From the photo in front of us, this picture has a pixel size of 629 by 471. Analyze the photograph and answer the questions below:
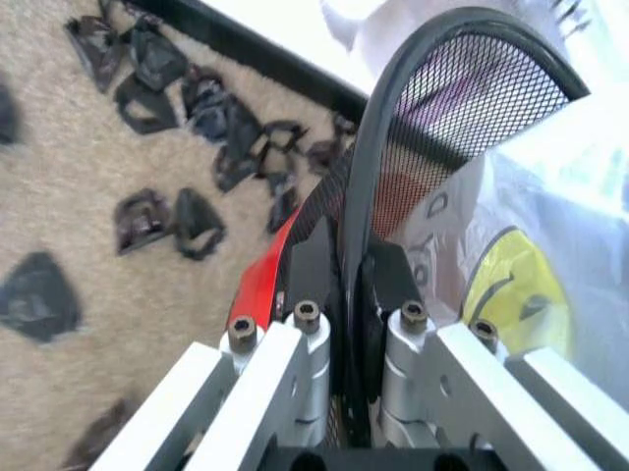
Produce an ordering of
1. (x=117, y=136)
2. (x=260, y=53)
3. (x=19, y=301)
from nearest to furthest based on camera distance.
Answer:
(x=19, y=301) → (x=117, y=136) → (x=260, y=53)

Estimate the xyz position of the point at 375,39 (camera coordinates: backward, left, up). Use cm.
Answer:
(-38.9, -7.9, 18.2)

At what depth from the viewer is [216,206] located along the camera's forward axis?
0.404 metres

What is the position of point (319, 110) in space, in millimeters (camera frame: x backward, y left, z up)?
(-501, -13, 150)

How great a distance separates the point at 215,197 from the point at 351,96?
0.770ft

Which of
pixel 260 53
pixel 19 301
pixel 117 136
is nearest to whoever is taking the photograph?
pixel 19 301

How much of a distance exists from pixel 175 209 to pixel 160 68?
136 mm

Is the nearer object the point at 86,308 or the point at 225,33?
the point at 86,308

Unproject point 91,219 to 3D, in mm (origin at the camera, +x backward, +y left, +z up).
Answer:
(-337, 233, 15)

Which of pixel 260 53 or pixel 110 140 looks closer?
pixel 110 140

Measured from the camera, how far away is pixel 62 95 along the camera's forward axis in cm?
34.1

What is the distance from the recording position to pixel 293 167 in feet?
1.523

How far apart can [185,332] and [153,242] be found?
84mm

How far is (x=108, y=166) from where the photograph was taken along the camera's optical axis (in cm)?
35.2

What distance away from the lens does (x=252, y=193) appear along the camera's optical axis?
429mm

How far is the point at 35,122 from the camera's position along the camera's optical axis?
32.7cm

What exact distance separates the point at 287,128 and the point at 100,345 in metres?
0.308

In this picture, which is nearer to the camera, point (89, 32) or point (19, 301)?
point (19, 301)

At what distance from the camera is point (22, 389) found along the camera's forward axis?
11.34 inches

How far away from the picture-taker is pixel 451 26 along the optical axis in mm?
149

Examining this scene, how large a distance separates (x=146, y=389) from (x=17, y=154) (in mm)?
218

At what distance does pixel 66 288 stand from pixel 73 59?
19.0 centimetres

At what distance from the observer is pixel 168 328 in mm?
355
